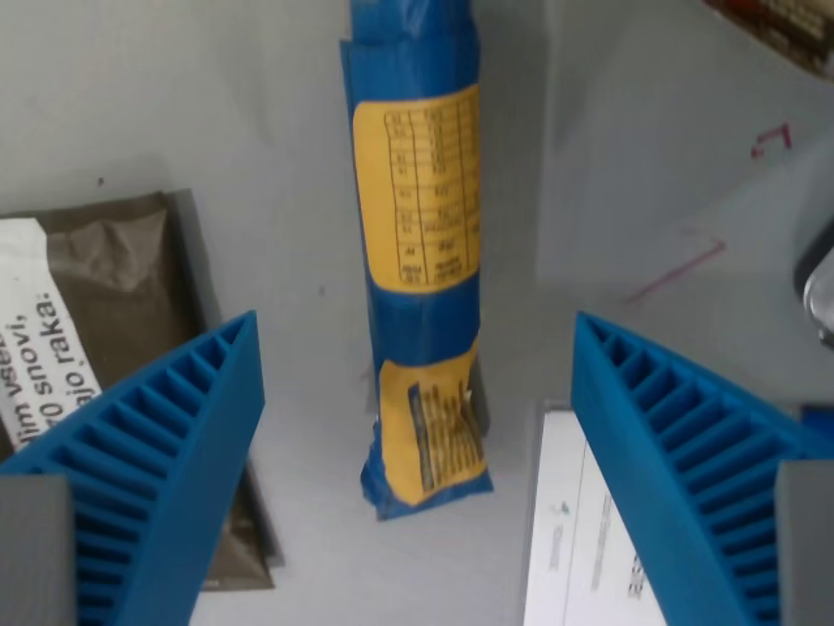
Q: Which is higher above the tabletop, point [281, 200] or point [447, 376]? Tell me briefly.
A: It's point [447, 376].
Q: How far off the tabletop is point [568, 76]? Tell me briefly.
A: Its height is 0.0 inches.
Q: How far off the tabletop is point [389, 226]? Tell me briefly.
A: Its height is 1.2 inches.
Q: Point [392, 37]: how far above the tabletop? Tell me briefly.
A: Its height is 1.2 inches.
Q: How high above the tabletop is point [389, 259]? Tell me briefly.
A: Its height is 1.2 inches.
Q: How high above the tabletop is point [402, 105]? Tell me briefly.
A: Its height is 1.2 inches.
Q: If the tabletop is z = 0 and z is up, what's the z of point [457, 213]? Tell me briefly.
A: Its height is 1.2 inches.
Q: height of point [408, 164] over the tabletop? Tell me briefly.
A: It's 1.3 inches up.
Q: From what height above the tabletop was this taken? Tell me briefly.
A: The camera is at 8.9 inches.
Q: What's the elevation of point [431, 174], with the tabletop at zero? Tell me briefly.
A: Its height is 1.3 inches.
